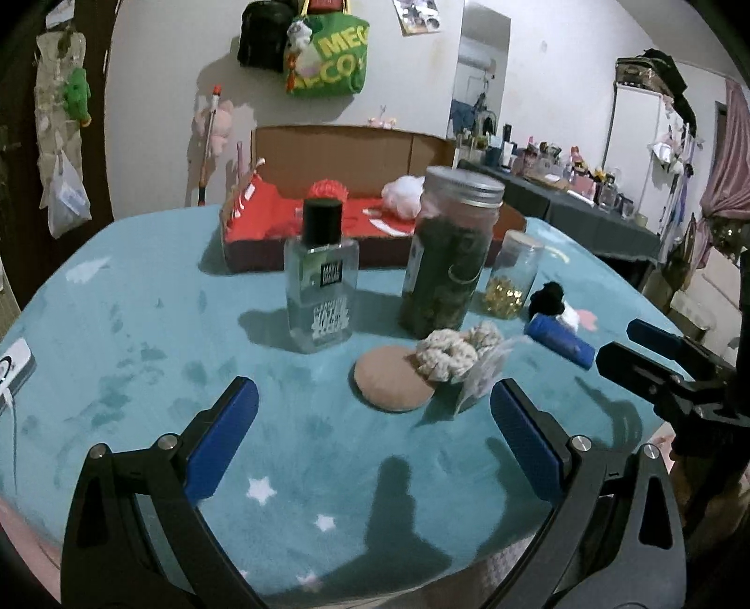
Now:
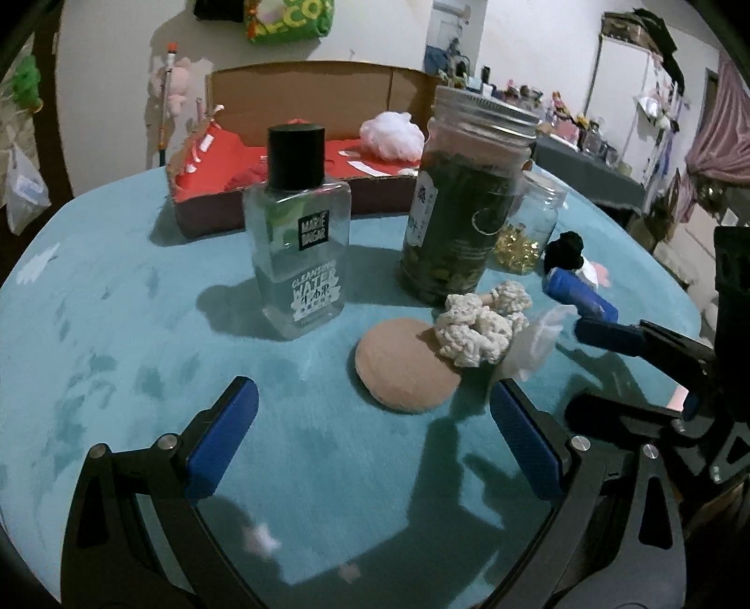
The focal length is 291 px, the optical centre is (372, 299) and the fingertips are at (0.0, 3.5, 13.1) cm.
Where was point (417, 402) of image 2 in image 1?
[398, 404]
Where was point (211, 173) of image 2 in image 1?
[253, 220]
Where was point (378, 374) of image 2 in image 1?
[370, 382]
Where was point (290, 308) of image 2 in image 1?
[310, 328]
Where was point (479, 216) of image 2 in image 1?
[454, 268]
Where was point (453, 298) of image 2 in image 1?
[435, 332]
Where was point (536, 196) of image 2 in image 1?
[520, 252]
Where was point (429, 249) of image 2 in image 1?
[420, 294]
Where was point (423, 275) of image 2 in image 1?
[416, 314]
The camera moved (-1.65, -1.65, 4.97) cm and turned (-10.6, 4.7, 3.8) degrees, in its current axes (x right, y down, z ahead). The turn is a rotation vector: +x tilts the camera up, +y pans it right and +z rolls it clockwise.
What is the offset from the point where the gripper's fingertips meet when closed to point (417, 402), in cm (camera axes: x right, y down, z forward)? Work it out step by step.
In image 1: (398, 404)
Lens distortion: small
Corrected for the turn = (398, 404) rotated by (10.6, -4.7, -3.8) degrees = (378, 345)
Shift in y = 345 - 402 = -57 px
Pixels from centre = 345 - 299 = 46 px
Depth = (focal length · move down - pixels from centre · move ahead) / shift = (291 · (-1.65) - 46 · 4.97) / (-57) = (-480.15 - 228.62) / (-57) = -708.77 / (-57) = 12.4 cm
Right of the camera ≈ 2.0 cm
Down from the camera ≈ 4.6 cm
Offset = (right, down, depth) - fingertips = (2.0, 4.6, 12.4) - (0.0, 3.5, 13.1) = (2.0, 1.1, -0.7) cm
Would the fingertips close on that exact spot? maybe
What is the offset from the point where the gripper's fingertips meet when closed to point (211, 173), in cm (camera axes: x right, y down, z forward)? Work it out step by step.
In image 1: (253, 220)
Lens distortion: too large to triangulate
Depth by eye ≈ 24.5 cm
Right of the camera ≈ -16.6 cm
Down from the camera ≈ -13.0 cm
Offset = (right, down, depth) - fingertips = (-16.6, -13.0, 24.5) - (0.0, 3.5, 13.1) = (-16.6, -16.5, 11.4) cm
Would the fingertips close on that exact spot? no
